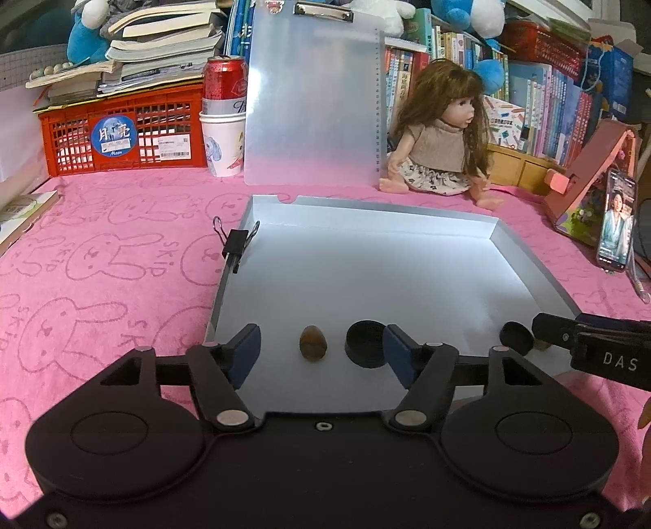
Between the red basket at (161,112) and the shallow grey tray, which is further from where the shot was taken? Answer: red basket
From the small brown round nut at (313,344), how far is the doll at (439,155)? Answer in centimetres. Round it. Leave out the unit. Answer: 40
